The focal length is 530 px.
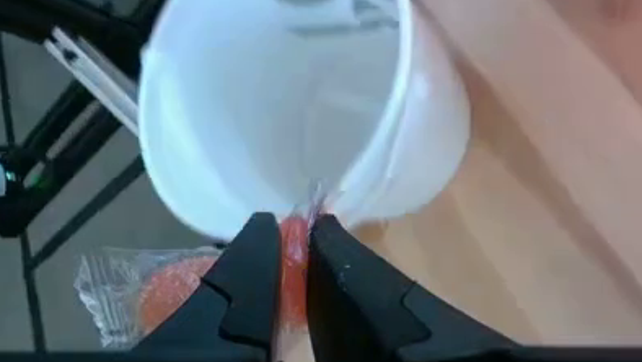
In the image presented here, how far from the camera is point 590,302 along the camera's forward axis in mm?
248

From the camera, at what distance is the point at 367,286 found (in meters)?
0.076

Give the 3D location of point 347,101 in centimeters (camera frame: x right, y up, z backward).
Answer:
(1.5, 4.8, -32.4)

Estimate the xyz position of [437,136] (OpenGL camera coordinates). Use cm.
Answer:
(5.2, 2.1, -24.9)

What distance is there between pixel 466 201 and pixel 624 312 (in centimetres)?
8.1

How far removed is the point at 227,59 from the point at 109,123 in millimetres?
204

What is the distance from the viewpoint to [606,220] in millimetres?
249

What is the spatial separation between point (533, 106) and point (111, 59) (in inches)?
11.17

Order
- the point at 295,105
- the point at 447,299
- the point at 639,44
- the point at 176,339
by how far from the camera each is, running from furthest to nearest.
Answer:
the point at 295,105 → the point at 447,299 → the point at 639,44 → the point at 176,339

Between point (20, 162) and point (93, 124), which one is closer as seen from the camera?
point (93, 124)

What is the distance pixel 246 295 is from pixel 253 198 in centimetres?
21.0

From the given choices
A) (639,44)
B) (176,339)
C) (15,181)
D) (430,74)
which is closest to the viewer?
(176,339)

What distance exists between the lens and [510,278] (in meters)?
0.267

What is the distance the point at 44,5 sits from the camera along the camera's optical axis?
0.324 metres

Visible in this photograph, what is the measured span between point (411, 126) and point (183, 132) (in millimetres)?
130

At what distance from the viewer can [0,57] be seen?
8.002ft

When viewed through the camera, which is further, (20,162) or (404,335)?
(20,162)

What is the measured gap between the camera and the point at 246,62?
300 millimetres

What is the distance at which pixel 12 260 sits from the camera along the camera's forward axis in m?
2.097

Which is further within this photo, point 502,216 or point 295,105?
point 295,105

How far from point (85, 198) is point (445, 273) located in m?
1.832

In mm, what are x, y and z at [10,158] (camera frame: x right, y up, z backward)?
(-318, 22, -508)

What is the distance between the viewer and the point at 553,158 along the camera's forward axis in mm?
265
